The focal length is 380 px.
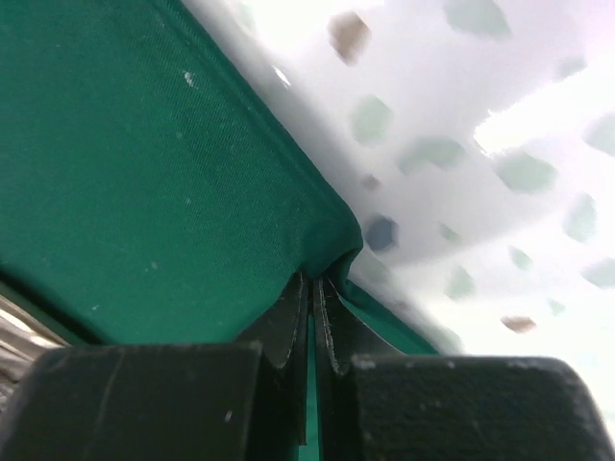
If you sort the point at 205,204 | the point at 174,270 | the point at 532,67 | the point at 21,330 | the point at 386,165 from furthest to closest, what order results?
1. the point at 21,330
2. the point at 174,270
3. the point at 205,204
4. the point at 386,165
5. the point at 532,67

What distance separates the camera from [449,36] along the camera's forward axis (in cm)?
9.7

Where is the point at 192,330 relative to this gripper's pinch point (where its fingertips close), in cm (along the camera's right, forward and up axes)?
(-5.9, 3.7, -2.9)

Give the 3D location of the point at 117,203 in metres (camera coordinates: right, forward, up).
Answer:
(-0.078, 0.148, 0.013)

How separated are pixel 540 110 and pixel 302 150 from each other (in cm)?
6.9

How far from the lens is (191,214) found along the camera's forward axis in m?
0.144

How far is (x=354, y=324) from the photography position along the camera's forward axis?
93 mm

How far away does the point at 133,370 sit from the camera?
3.3 cm

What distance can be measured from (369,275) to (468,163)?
0.055 metres

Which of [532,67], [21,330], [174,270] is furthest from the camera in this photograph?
[21,330]

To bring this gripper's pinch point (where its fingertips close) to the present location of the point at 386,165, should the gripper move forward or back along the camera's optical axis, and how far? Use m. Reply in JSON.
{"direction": "back", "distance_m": 0.030}

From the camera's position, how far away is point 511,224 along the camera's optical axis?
12.3cm

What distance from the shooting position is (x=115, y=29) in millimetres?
110

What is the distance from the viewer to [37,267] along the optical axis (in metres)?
0.181

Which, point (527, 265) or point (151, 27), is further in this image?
point (527, 265)

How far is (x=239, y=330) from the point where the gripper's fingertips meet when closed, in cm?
5.2

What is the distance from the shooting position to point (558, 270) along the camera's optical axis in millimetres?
129

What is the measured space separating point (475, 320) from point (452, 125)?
0.080m

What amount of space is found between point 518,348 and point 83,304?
0.205 metres

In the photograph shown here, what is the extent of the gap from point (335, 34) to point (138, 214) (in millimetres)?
101

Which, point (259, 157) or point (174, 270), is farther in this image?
point (174, 270)

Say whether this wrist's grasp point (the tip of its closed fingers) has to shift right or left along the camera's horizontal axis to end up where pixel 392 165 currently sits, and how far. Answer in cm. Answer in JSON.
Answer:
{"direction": "right", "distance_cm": 2.6}

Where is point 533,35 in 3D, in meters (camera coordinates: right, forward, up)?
(0.054, 0.093, 0.050)

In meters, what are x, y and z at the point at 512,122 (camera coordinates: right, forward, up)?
(0.055, 0.105, 0.032)

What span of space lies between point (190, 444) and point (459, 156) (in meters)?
0.108

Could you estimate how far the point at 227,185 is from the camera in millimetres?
133

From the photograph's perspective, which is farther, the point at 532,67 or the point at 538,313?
the point at 538,313
